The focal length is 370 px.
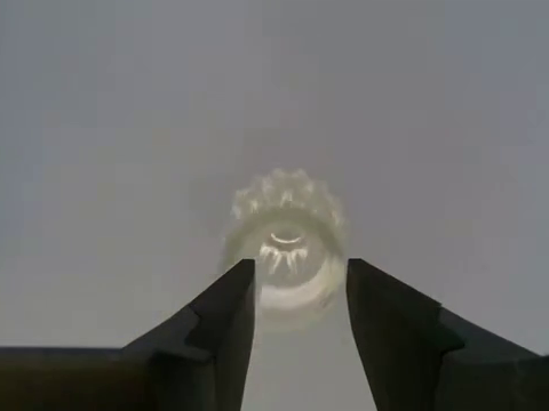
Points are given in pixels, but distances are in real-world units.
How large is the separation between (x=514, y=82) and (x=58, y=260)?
0.924ft

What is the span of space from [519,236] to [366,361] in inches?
6.70

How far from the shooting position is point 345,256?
0.702 ft

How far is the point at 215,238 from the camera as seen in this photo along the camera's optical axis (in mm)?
215

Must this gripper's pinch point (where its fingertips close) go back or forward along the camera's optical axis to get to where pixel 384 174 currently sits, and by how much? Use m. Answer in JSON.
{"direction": "forward", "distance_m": 0.102}

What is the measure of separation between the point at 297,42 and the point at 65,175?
155 mm

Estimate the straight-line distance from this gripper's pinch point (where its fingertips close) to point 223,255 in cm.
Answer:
11.2

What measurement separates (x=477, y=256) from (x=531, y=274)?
0.107ft

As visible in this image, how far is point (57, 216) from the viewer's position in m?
0.216

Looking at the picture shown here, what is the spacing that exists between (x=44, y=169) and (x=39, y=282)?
68 millimetres

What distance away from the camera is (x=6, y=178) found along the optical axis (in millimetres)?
215

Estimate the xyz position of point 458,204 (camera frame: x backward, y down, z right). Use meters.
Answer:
(-0.212, 0.000, 0.104)

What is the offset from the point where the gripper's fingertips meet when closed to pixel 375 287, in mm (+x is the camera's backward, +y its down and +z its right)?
(24, -1, 16)

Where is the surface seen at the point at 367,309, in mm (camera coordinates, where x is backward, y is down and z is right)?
(-88, 25, 22)

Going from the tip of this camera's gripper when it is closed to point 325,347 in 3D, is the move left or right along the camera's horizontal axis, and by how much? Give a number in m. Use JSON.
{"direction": "right", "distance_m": 0.023}

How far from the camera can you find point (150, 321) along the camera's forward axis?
219 mm

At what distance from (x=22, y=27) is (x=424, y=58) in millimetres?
231

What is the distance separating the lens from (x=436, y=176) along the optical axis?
0.693ft

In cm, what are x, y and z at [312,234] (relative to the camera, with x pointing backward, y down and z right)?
(-21.1, 1.7, 2.2)

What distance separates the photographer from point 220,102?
21.1 centimetres

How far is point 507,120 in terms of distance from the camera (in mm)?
209

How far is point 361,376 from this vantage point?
21.9 centimetres
